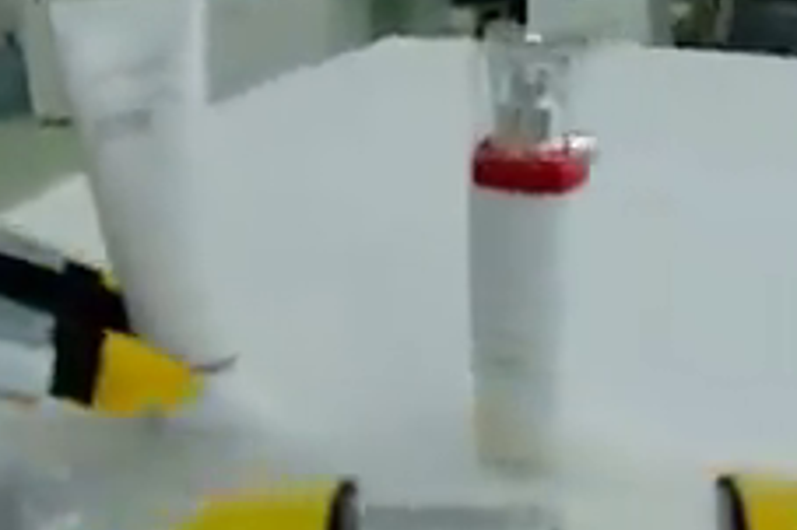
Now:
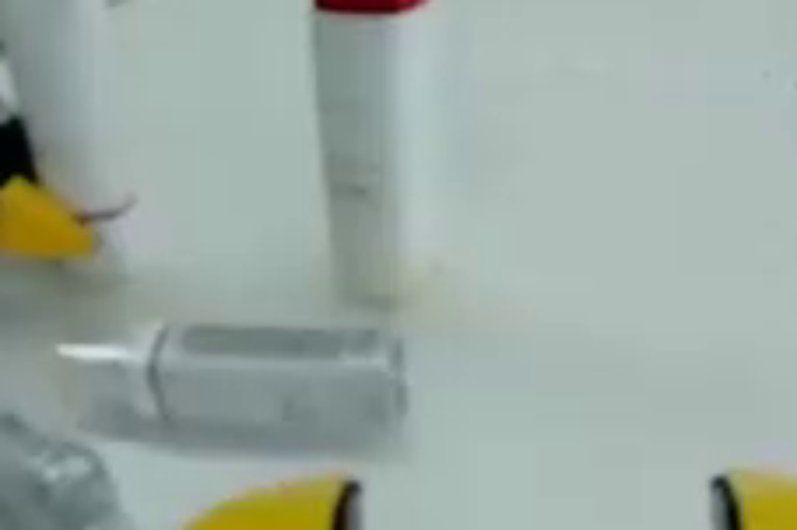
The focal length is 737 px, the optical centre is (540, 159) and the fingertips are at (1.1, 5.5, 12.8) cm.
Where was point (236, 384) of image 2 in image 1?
out of view
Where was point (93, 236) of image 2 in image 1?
[197, 386]
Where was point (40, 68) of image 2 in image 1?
[143, 228]
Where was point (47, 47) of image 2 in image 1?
[150, 205]
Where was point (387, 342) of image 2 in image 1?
[548, 518]
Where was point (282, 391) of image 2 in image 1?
out of view
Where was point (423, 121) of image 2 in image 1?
[577, 294]
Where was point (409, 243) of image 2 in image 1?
[560, 413]
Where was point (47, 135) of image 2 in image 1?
[151, 295]
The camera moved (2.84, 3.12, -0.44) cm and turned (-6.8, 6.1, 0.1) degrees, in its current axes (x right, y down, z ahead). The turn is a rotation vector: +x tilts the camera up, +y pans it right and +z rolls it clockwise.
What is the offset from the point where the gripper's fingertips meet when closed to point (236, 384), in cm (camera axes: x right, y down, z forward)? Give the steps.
Same point in image 1: out of view, so can't triangulate
Depth by eye ~ 21.3 cm
Right of the camera ~ -9.7 cm
Down from the camera ~ 7.2 cm
Offset = (right, down, depth) - fingertips = (-9.7, 7.2, 21.3) - (1.1, 5.5, 12.8) = (-10.8, 1.7, 8.5) cm
Between the fingers? no
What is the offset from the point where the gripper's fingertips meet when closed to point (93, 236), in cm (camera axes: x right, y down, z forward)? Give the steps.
Same point in image 1: (197, 386)
Lens distortion: too large to triangulate
Depth by eye ~ 26.6 cm
Right of the camera ~ -18.7 cm
Down from the camera ~ 3.2 cm
Offset = (right, down, depth) - fingertips = (-18.7, 3.2, 26.6) - (1.1, 5.5, 12.8) = (-19.8, -2.3, 13.8) cm
Between the fingers? no
